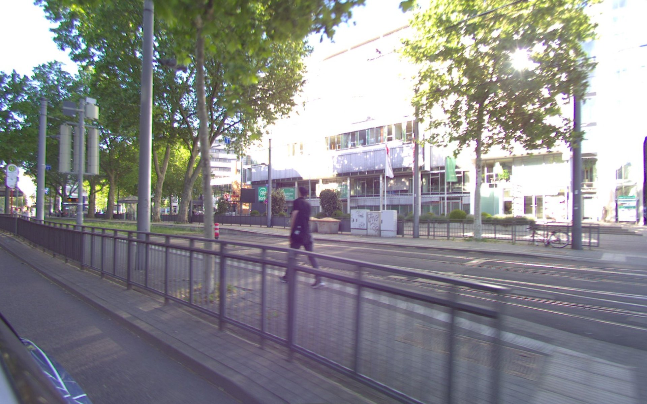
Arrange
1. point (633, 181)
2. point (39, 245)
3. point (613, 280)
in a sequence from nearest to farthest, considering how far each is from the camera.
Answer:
1. point (613, 280)
2. point (39, 245)
3. point (633, 181)

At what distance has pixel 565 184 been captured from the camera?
108 feet

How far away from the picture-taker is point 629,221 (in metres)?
31.6

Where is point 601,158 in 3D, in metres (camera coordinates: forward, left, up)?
(34.83, -29.30, 4.32)

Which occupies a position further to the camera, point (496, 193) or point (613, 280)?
point (496, 193)

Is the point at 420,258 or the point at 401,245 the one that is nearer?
the point at 420,258

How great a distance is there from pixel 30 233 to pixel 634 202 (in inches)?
1742

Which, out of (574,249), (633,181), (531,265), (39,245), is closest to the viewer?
(531,265)

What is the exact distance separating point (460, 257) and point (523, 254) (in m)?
2.15

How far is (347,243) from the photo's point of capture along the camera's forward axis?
49.3ft

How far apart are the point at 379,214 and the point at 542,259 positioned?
8899mm

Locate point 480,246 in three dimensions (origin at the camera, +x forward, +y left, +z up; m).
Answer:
(13.46, -6.49, -1.80)

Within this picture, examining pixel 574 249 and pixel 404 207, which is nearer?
pixel 574 249

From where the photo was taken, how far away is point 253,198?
167ft

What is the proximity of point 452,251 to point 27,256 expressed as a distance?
13.3m

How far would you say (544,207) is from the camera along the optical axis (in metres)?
40.7

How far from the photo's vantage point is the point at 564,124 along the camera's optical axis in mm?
12271

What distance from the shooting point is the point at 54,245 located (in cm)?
910

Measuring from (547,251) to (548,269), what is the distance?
4239 mm

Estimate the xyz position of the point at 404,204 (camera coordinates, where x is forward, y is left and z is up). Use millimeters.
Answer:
(44552, -11405, -421)

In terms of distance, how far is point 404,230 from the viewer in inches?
714

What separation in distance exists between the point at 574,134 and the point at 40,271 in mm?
16380

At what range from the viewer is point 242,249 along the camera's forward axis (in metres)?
13.0
